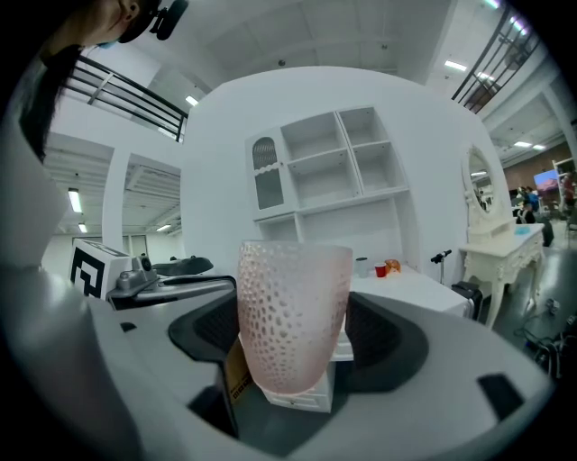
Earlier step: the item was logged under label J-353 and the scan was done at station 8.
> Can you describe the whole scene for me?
A wide, fisheye view shows a translucent pink textured cup held between dark gripper fingers. Behind it are a white wall with an empty white shelving unit, a counter with a few small items, and an ornate white vanity table with a mirror. The surrounding room is bright and open, with ceiling lights and dark railings up high.
> Check whether the distance from the camera to the cup at (293, 311) exceeds 4.5 inches. True or false?
false
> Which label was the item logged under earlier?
It was logged under label J-353.
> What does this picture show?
A gripper is holding a pale pink, dimpled cup in front of white furniture in a large indoor space.
> Is the spot at pixel (404, 295) out past 9 inches from the camera? True or false?
true
> What's the spatial distance between the spot at pixel (199, 216) and the cup at (293, 311)? Report lengths in inches.
69.1 inches
